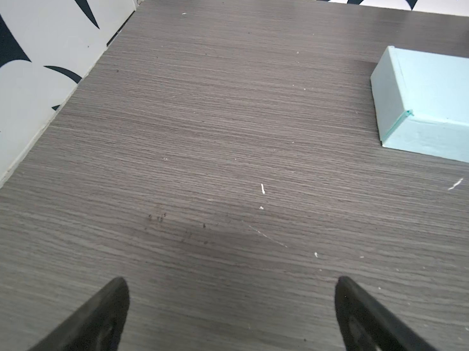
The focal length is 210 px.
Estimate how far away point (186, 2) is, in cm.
40.3
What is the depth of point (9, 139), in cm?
24.9
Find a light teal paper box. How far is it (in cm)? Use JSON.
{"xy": [451, 103], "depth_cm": 20.2}
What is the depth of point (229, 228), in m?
0.183
